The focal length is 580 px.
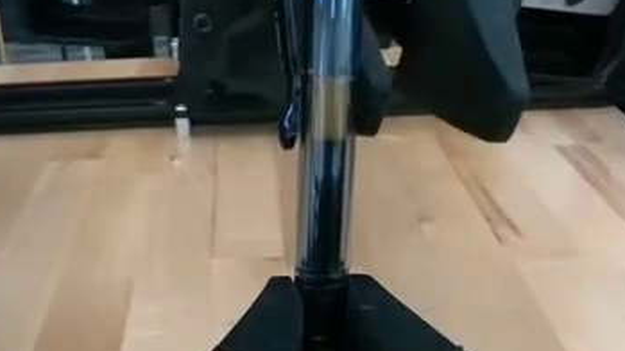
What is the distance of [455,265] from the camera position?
366 millimetres

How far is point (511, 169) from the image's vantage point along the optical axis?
1.535ft

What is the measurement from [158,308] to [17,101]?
1.007 feet

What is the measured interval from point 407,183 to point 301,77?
0.365m

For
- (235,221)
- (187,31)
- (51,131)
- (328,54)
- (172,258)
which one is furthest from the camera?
(51,131)

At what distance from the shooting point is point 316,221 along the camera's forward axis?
9.1 centimetres

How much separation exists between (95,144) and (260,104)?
148 mm

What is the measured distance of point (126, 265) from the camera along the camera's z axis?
356 mm

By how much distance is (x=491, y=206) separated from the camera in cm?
42.3

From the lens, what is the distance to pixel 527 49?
0.664 ft

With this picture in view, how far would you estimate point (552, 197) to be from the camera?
1.425 feet

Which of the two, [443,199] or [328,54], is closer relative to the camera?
[328,54]

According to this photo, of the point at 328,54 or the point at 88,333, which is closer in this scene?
the point at 328,54

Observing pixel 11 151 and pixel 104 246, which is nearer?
pixel 104 246

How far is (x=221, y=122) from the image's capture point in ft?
1.702

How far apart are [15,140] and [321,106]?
1.588 ft

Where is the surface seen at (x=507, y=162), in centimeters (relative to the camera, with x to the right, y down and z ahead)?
(15.4, -1.0, 47.6)

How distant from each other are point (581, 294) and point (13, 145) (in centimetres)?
44.8

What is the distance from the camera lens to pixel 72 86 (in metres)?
0.543

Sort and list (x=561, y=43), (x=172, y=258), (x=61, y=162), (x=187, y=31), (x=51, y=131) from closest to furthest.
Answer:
(x=187, y=31) → (x=561, y=43) → (x=172, y=258) → (x=61, y=162) → (x=51, y=131)

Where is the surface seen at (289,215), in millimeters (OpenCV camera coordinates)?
(-17, 28, 406)

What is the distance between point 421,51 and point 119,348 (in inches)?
9.23

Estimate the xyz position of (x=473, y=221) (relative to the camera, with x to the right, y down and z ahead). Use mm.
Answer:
(110, 32, 407)
